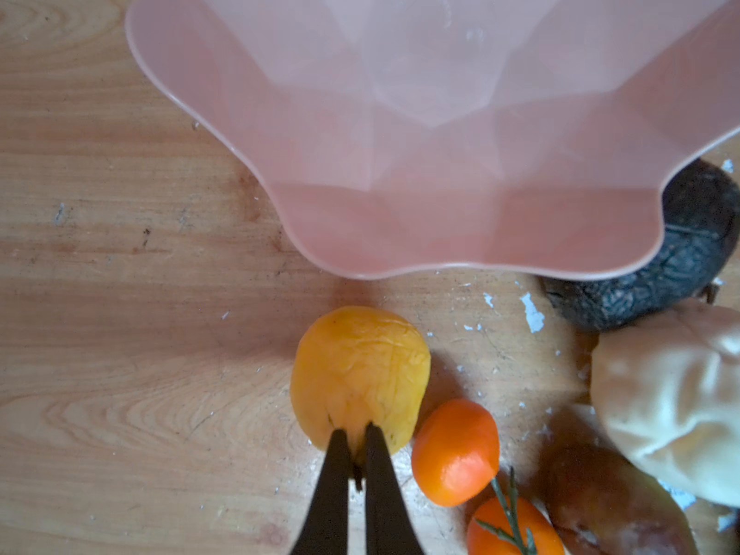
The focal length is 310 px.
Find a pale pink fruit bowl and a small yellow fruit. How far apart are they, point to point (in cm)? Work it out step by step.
Pale pink fruit bowl: pixel (481, 133), depth: about 16.3 cm
Small yellow fruit: pixel (360, 374), depth: about 9.9 cm
Offset across the image: about 11.7 cm
Depth offset = 16.3 - 9.9 = 6.4 cm
Distance = sqrt(offset across the image^2 + depth offset^2) = sqrt(11.7^2 + 6.4^2) = 13.3 cm
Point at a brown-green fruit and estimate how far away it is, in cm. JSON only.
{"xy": [613, 511], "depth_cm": 12.3}
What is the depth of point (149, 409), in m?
0.164
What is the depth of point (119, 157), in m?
0.172
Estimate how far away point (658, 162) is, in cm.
12.1
